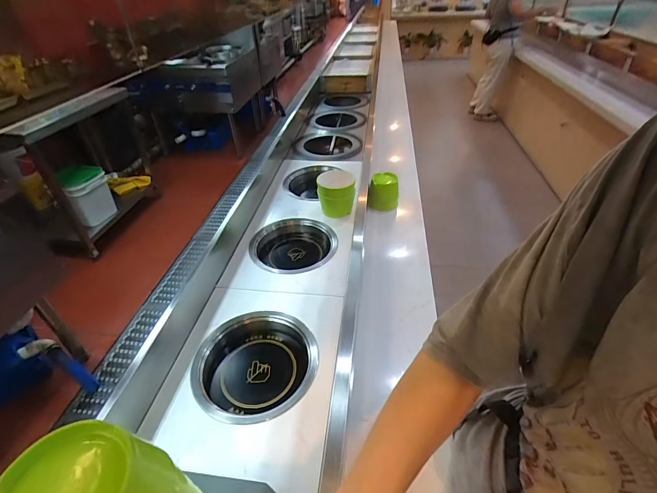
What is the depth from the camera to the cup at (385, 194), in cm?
118.6
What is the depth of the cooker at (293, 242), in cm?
92.0
